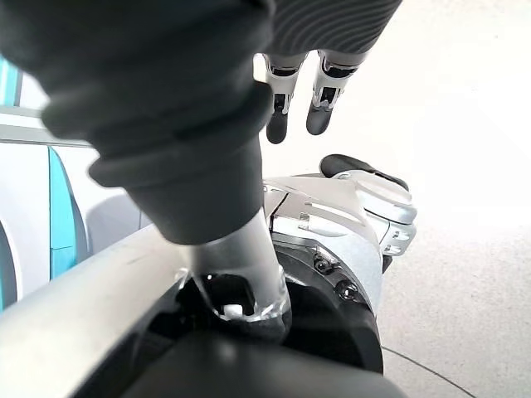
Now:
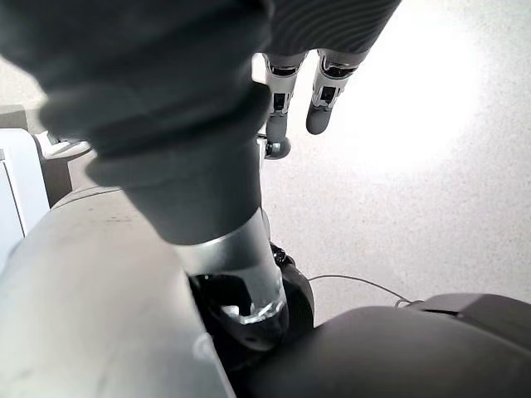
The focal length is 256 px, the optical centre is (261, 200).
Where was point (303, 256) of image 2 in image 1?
[382, 308]
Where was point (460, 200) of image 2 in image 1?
out of view
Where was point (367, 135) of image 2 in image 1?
[499, 202]
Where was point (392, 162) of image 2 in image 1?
[523, 239]
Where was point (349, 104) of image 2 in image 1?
[485, 164]
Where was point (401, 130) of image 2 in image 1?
out of view
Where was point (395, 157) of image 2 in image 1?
[527, 234]
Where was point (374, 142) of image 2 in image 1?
[506, 211]
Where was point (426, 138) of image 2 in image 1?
out of view
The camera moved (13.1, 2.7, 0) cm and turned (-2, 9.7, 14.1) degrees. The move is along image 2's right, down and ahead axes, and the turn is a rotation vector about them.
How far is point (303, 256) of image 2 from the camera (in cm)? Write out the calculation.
Same point in image 1: (382, 308)
Lens distortion: small
Corrected for the turn = (382, 308) rotated by (2, -9.7, -14.1) degrees = (351, 266)
Shift in x = 351 - 303 = 48 px
Pixels from centre = 351 - 261 = 90 px
Depth = (focal length * move right - pixels from centre * move ahead) / shift = (256 * 13.1 - 90 * 0) / 48 = (3353.6 - 0) / 48 = 3353.6 / 48 = 69.9 cm
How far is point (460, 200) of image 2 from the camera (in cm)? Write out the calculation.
Same point in image 1: out of view, so can't triangulate
Depth: about 58.0 cm
